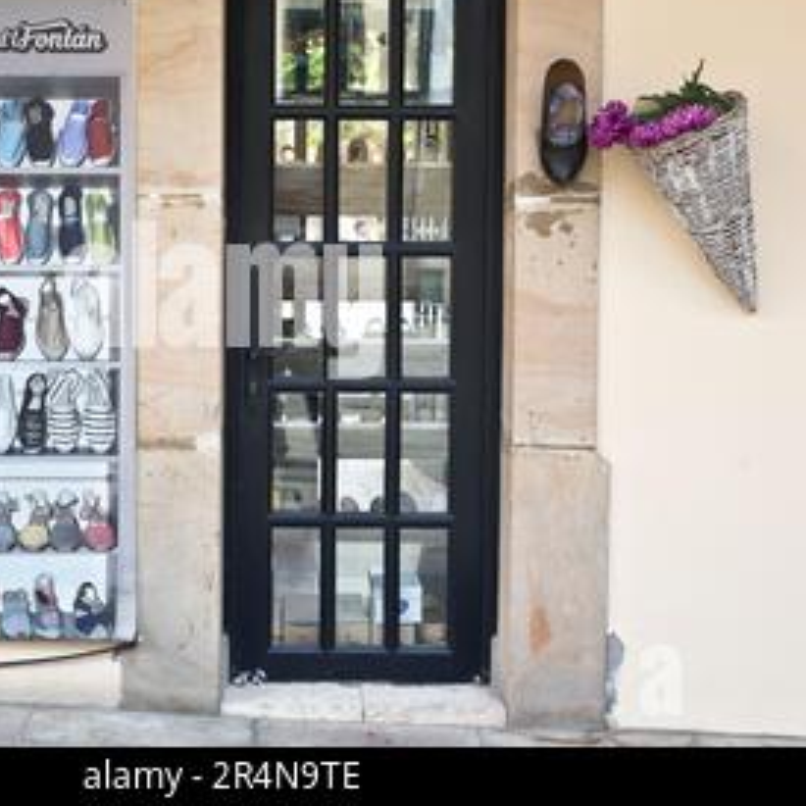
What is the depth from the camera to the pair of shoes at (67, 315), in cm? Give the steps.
Edges: (81, 275), (81, 361)
Physical span parallel to the image plane ≈ 29.9 cm
Span in pixels = 361 - 275 = 86 px
Focal length ≈ 1570 px
Distance = focal length × physical span / span in pixels = 1570 × 29.9 / 86 = 545.8 cm
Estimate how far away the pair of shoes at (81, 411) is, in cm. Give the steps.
Edges: (81, 371), (81, 452)
Physical span parallel to the image plane ≈ 28.2 cm
Span in pixels = 452 - 371 = 81 px
Distance = focal length × physical span / span in pixels = 1570 × 28.2 / 81 = 546.6 cm
